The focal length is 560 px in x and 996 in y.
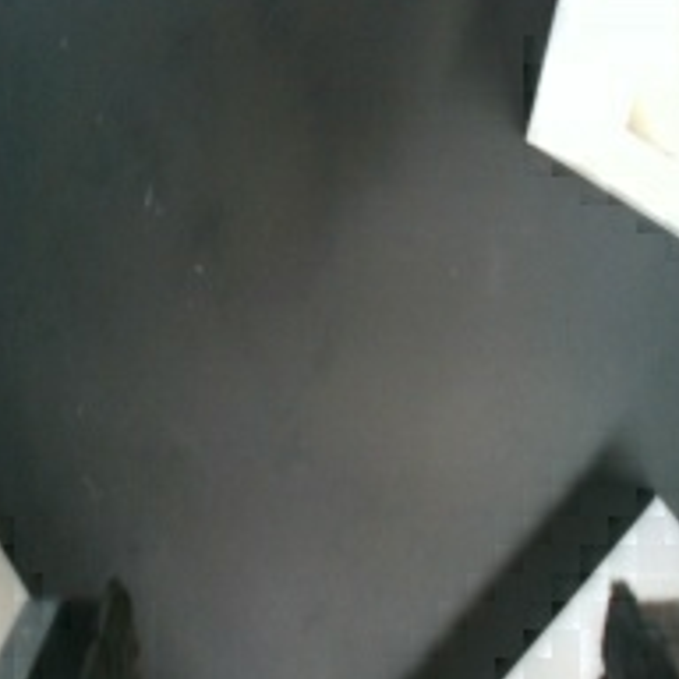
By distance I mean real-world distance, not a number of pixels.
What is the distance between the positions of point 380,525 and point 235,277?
0.183ft

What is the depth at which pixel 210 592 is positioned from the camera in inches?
6.10

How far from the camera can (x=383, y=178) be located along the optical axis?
142 mm

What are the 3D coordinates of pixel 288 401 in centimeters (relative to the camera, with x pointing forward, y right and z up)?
(14.8, -1.4, -0.9)

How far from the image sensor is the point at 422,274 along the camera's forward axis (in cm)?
14.7

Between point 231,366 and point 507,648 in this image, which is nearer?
point 231,366

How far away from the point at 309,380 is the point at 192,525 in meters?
0.039

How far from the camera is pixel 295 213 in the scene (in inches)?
5.57

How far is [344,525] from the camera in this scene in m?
0.155

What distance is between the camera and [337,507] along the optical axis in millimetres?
154

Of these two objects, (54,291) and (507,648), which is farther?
(507,648)

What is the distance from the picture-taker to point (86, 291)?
140 millimetres

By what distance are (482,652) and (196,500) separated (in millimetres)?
87

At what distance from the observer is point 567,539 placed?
16.2 centimetres

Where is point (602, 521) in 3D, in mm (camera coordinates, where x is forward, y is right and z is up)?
(162, 76, -29)

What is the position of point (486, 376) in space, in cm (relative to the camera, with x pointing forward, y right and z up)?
(15.2, 4.0, -0.6)

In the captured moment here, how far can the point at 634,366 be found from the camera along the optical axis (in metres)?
0.156

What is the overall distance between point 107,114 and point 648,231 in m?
0.140

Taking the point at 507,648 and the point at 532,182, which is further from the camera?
the point at 507,648

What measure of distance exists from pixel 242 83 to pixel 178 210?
2.4cm

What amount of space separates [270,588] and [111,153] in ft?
0.253
